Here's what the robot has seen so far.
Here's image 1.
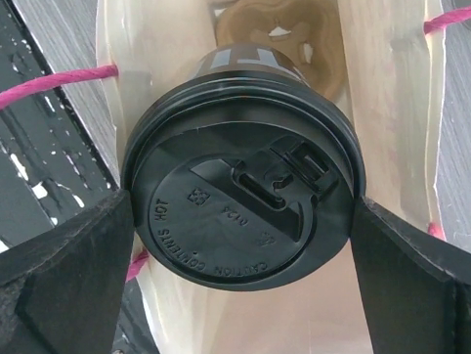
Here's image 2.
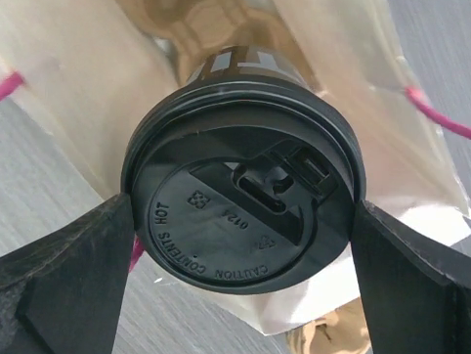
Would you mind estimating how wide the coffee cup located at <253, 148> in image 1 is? 80 millimeters.
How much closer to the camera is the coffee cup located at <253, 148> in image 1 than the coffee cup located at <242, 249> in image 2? 22 millimeters.
